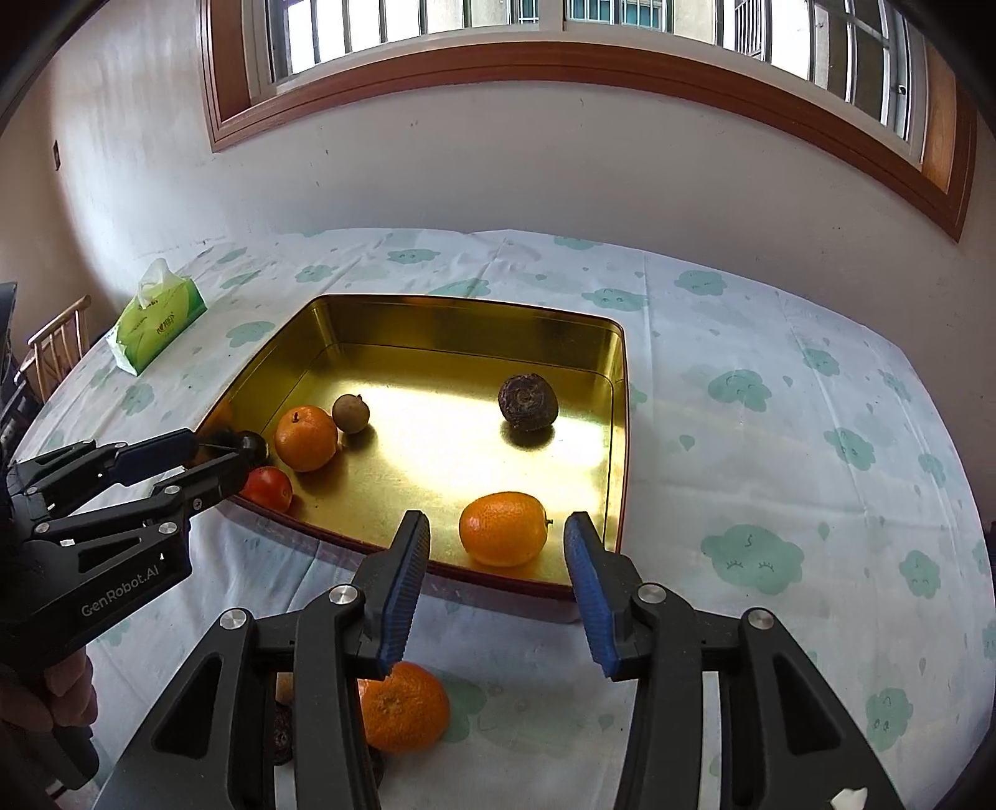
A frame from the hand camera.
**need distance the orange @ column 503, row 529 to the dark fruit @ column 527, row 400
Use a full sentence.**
The orange @ column 503, row 529 and the dark fruit @ column 527, row 400 are 89 millimetres apart.

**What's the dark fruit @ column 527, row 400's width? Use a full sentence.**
For the dark fruit @ column 527, row 400, the width is 34 millimetres.

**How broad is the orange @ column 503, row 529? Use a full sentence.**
The orange @ column 503, row 529 has a width of 40 millimetres.

